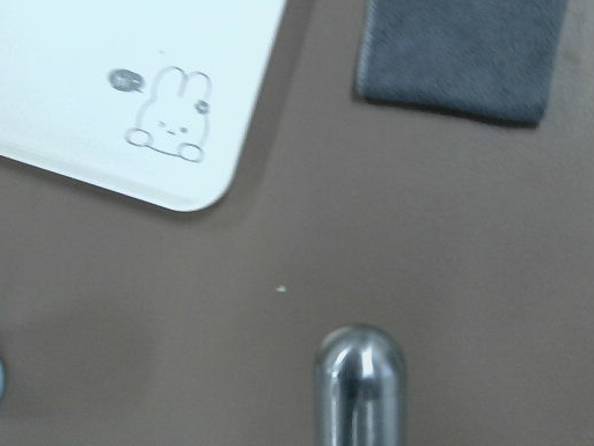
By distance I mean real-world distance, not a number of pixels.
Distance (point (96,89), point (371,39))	204 mm
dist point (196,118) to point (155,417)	206 mm
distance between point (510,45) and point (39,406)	399 mm
